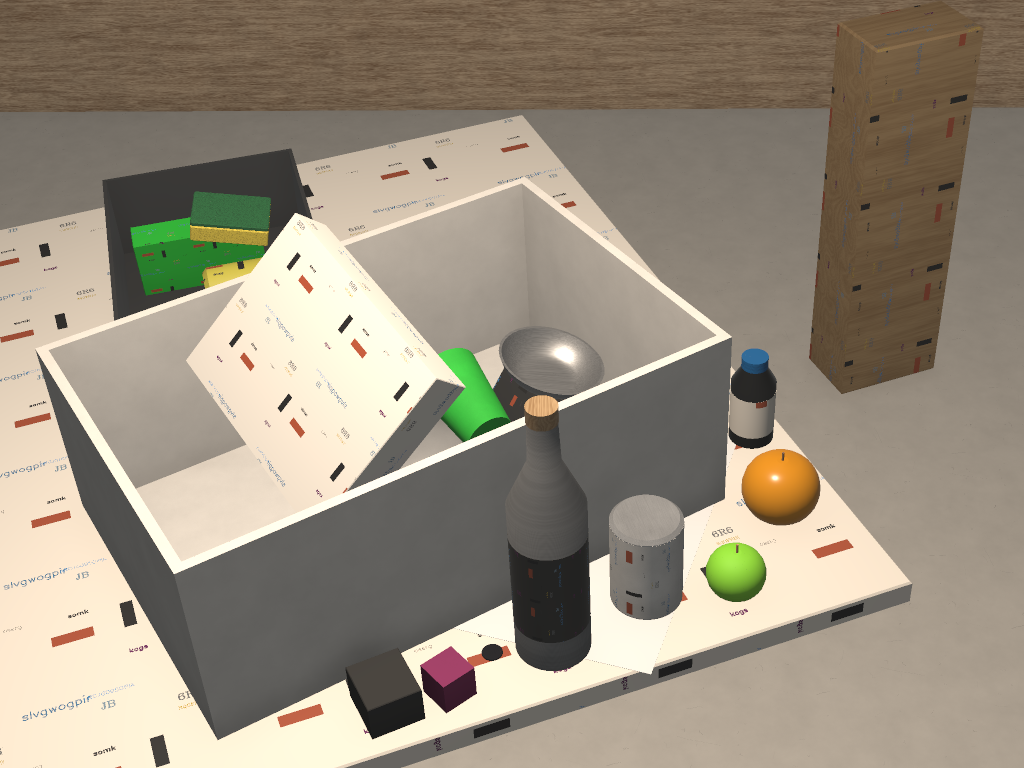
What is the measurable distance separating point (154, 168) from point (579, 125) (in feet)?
3.573

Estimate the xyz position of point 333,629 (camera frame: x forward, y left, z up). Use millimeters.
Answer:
(1431, 170, -233)

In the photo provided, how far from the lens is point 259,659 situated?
139.9 cm

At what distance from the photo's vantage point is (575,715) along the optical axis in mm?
2349

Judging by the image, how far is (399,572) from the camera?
56.67 inches

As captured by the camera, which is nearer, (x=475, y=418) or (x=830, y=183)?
(x=475, y=418)

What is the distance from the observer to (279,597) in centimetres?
137.2

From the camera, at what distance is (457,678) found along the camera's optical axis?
55.98 inches

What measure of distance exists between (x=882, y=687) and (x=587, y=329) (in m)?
0.937

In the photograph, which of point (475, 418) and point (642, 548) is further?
point (475, 418)

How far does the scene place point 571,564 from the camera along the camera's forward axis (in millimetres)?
1392

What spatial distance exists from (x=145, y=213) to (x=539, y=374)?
74.6 centimetres

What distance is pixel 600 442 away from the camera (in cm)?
149.7

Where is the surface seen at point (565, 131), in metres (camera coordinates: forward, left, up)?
(3.860, -0.137, 0.647)

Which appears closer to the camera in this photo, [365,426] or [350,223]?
[365,426]

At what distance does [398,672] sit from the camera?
1.425 m

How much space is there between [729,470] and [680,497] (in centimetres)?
10.6
